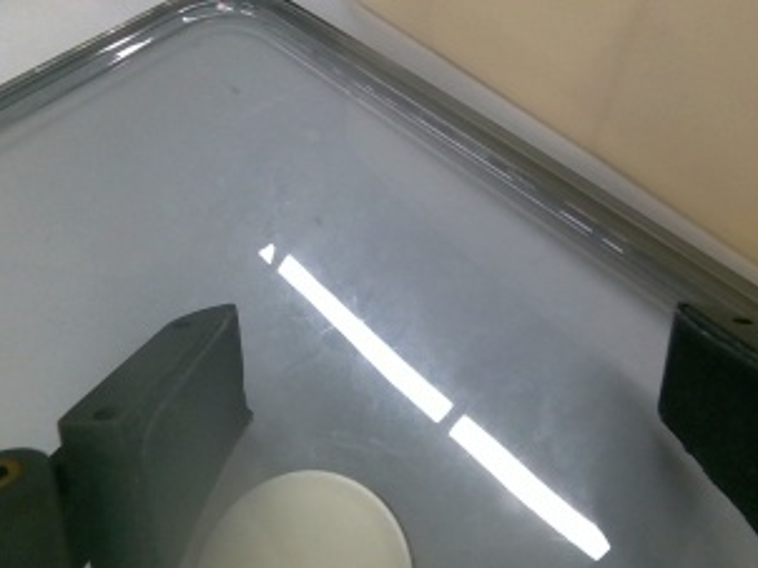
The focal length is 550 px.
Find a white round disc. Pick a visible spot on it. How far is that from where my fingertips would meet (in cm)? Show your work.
Where the fingertips would meet: at (449, 332), depth ≈ 11.2 cm
White round disc: at (307, 549), depth ≈ 9.1 cm
Forward = object depth - fingertip depth = 9.1 - 11.2 = -2.1 cm
Right of the fingertips ≈ -2.5 cm
Down from the fingertips ≈ 3.5 cm
Distance = √(forward² + right² + down²) = √((-2.1)² + (-2.5)² + 3.5²) = 4.8 cm
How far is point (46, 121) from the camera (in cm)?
14.7
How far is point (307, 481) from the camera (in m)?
0.10
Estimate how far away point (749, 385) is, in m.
0.07
